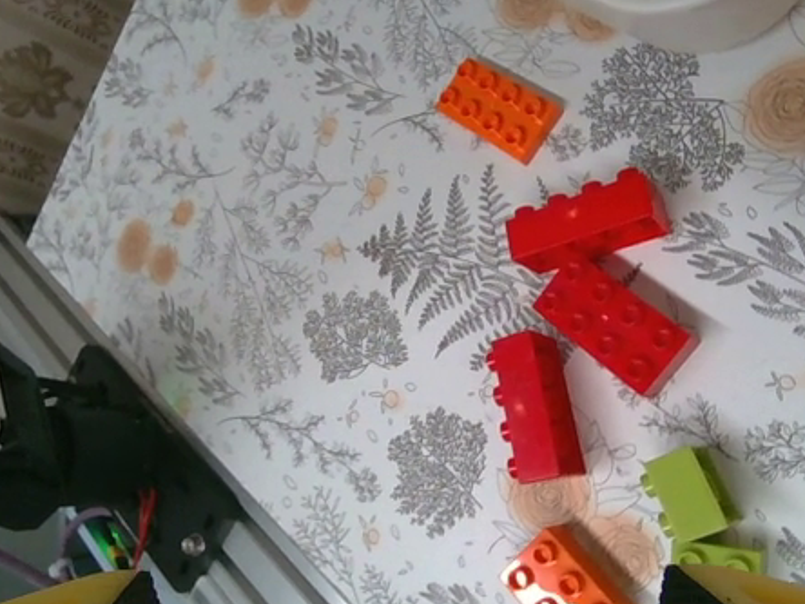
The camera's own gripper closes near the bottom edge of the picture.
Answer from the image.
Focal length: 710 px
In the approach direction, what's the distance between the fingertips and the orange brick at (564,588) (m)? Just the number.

0.148

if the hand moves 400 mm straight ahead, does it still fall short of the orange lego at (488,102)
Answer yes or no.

no

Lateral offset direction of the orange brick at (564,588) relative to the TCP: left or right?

right

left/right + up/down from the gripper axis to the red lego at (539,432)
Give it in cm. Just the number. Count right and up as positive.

5.7, -9.0

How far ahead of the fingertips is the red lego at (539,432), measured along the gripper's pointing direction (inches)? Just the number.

7.1

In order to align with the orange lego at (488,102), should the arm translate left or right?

right

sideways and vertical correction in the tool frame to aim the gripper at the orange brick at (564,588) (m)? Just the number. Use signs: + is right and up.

0.066, -0.145

